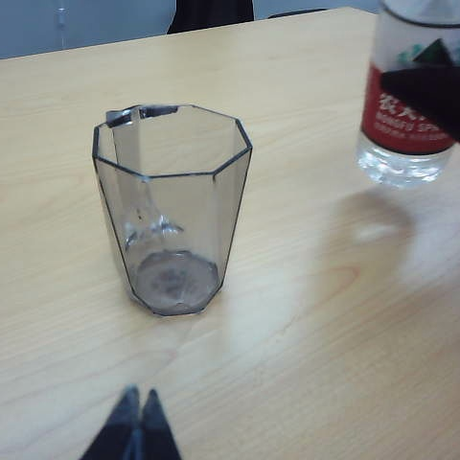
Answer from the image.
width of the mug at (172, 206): 2.7 in
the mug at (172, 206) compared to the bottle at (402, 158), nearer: the mug
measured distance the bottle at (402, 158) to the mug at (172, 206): 7.3 in
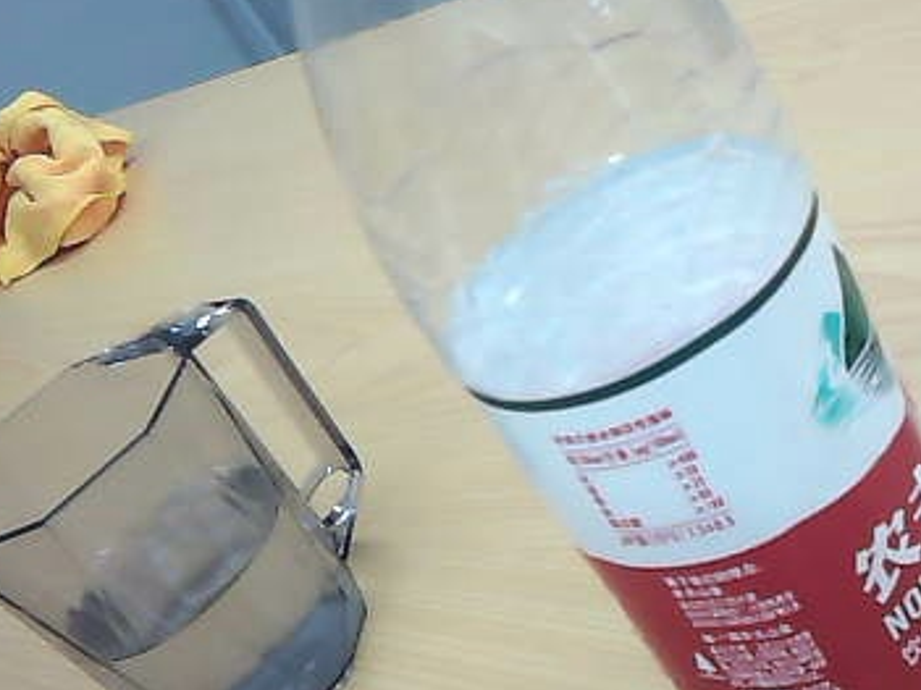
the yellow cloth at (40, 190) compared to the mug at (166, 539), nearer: the mug
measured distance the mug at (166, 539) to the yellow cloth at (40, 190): 23.8 in
